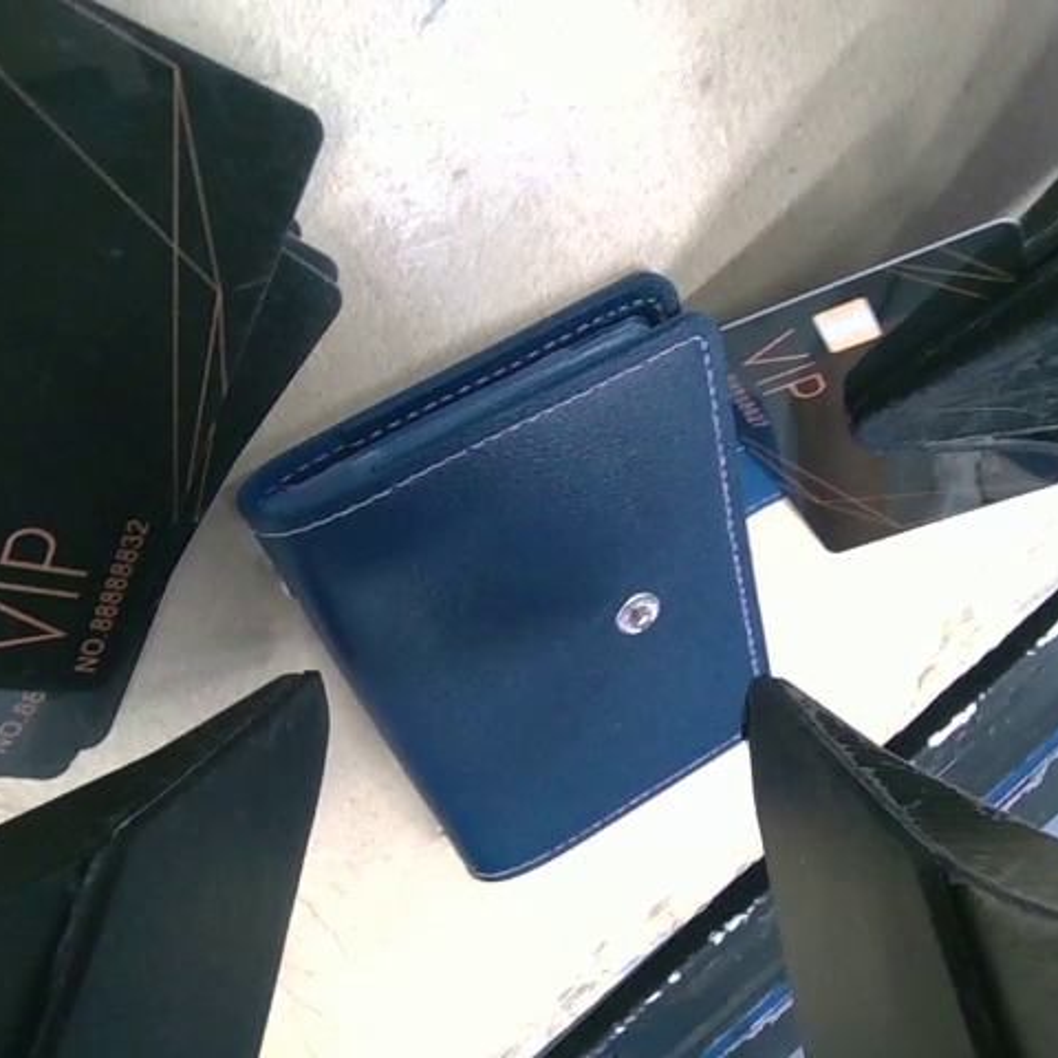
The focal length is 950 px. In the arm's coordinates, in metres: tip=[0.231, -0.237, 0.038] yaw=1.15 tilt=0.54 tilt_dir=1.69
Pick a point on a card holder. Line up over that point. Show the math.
Card holder: pixel (501, 527)
Where the gripper would land: (480, 616)
Offset right in the picture ≈ 0.004 m
Offset up in the picture ≈ 0.017 m
Picture right, in the arm's axes = (cos(yaw), sin(yaw)) = (cos(1.15), sin(1.15)) = (0.408, 0.913)
Picture up, in the arm's axes = (-sin(yaw), cos(yaw)) = (-0.913, 0.408)
Move = offset right × picture right + offset up × picture up = 0.004 × (0.408, 0.913) + 0.017 × (-0.913, 0.408) = (-0.014, 0.011) m
Goal = tip + move = (0.231, -0.237) + (-0.014, 0.011) = (0.217, -0.226) m
Distance to move = √((-0.014)² + 0.011²) = 0.018 m
Lined up to begin with (within 0.02 m)? 0.018 < 0.02, so yes
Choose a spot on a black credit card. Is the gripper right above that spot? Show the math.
Black credit card: pixel (862, 494)
Where the gripper would land: (480, 616)
Offset right in the picture ≈ 0.082 m
Offset up in the picture ≈ 0.005 m
Picture right, in the arm's axes = (cos(yaw), sin(yaw)) = (cos(1.15), sin(1.15)) = (0.408, 0.913)
Picture up, in the arm's axes = (-sin(yaw), cos(yaw)) = (-0.913, 0.408)
Move = offset right × picture right + offset up × picture up = 0.082 × (0.408, 0.913) + 0.005 × (-0.913, 0.408) = (0.029, 0.077) m
Goal = tip + move = (0.231, -0.237) + (0.029, 0.077) = (0.260, -0.160) m
Distance to move = √(0.029² + 0.077²) = 0.082 m
Lined up (within 0.02 m)? 0.082 ≥ 0.02, so no
